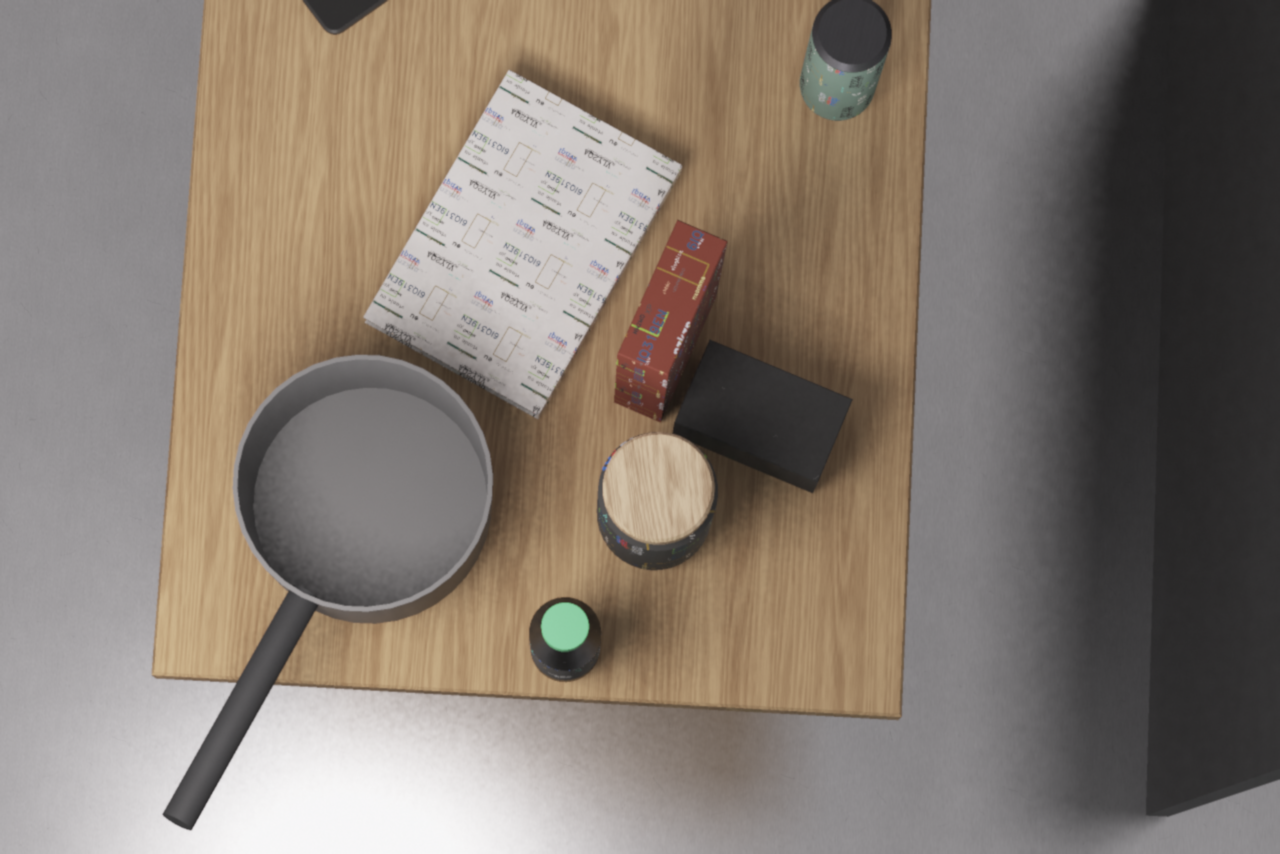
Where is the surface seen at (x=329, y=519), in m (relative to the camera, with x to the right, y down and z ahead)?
(-0.211, 0.063, 2.363)

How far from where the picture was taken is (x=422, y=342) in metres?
2.370

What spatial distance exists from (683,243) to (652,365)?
82 mm

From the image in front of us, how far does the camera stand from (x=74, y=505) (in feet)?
10.124

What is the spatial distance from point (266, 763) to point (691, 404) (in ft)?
2.827

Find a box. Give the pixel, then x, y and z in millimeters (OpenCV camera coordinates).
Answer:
[761, 416], at (81, -7, 2333)

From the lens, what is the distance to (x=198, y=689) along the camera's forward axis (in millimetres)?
3061

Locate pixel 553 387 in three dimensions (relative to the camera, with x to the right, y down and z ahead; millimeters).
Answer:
(-59, -27, 2368)

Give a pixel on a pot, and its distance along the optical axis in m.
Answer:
(347, 519), 2.363 m

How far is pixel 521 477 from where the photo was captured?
2.375 metres

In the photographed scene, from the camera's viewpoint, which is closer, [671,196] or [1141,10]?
[671,196]

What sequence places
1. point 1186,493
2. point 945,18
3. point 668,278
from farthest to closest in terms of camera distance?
point 945,18 → point 1186,493 → point 668,278

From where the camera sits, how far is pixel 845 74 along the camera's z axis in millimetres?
2299

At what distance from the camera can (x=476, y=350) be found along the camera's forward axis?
2370 millimetres

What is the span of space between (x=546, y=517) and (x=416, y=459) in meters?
0.097

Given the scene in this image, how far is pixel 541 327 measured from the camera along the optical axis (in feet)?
7.787

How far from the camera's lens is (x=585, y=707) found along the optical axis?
120.67 inches

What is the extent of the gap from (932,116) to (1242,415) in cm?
56.9

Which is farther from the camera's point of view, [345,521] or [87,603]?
[87,603]
